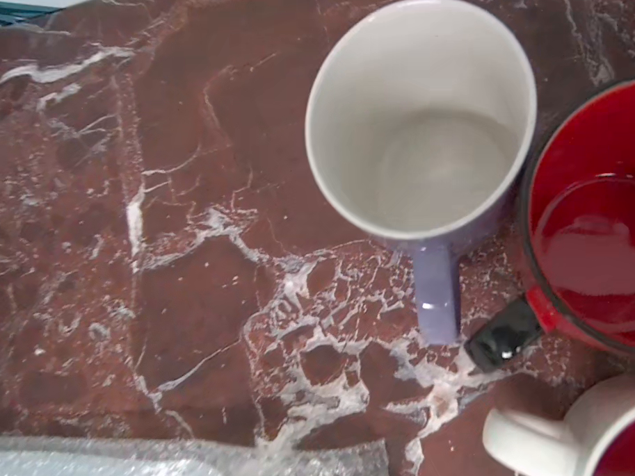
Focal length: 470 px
Of pixel (227, 232) and pixel (467, 395), the more distant from the viewpoint is pixel (227, 232).
The depth of pixel (46, 319) is 34 cm.
As for pixel (11, 240) and pixel (596, 14), the farther away is pixel (11, 240).
Between pixel (84, 138) and pixel (452, 401), the one closer to the camera is pixel (452, 401).
The 3D distance between pixel (467, 395) and pixel (11, 240) comes to 33 cm.
The distance separating pixel (84, 138) and pixel (452, 401) is roughly 30 cm.
